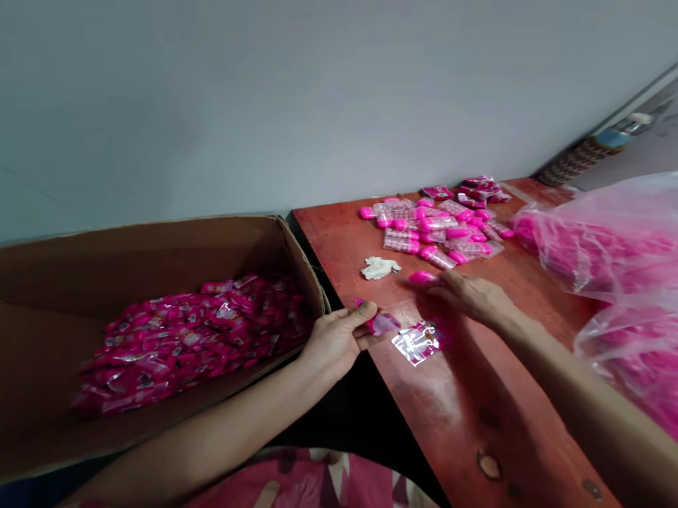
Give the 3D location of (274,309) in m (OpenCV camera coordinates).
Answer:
(-0.175, 0.201, 0.602)

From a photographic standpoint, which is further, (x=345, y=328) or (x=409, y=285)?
(x=409, y=285)

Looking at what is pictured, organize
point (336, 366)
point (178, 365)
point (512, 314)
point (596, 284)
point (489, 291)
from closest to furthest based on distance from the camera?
point (336, 366) < point (512, 314) < point (489, 291) < point (596, 284) < point (178, 365)

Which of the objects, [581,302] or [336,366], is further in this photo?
[581,302]

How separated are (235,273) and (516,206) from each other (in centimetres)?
84.8

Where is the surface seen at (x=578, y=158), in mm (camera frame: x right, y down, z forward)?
(683, -362, 600)

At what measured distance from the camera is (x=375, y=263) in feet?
1.292

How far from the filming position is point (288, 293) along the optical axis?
2.119 feet

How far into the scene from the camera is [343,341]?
24.8 cm

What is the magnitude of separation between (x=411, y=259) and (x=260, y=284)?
45.7 centimetres

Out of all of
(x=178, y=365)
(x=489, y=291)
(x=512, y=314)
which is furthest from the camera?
(x=178, y=365)

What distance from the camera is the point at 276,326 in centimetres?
64.4

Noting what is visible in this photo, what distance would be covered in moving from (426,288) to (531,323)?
0.144 m

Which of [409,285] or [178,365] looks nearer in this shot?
[409,285]

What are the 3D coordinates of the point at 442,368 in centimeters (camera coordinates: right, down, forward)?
(14.3, 21.0, 30.1)

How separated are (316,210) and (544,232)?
0.465m

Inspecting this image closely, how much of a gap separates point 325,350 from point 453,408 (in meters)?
0.205

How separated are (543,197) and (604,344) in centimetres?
54.2

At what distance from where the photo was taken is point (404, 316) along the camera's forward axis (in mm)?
341

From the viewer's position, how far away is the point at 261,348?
1.990 ft

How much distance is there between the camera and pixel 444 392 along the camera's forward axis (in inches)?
11.19

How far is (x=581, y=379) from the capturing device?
207mm

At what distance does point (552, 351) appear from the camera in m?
0.228
